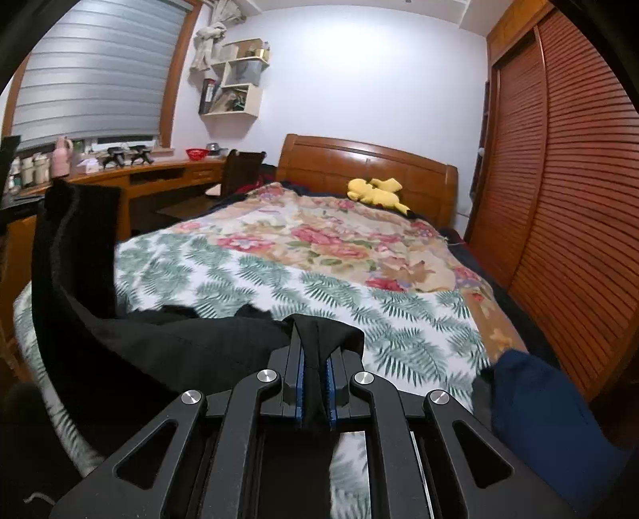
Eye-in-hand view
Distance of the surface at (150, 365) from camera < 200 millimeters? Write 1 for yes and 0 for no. 1
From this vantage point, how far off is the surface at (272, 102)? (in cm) 187.9 centimeters
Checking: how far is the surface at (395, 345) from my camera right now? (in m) 0.478 meters
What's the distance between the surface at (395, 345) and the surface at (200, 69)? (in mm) 2353 millimeters
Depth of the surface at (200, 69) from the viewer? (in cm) 142.8 centimeters
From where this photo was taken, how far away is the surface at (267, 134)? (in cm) 201.0 centimeters
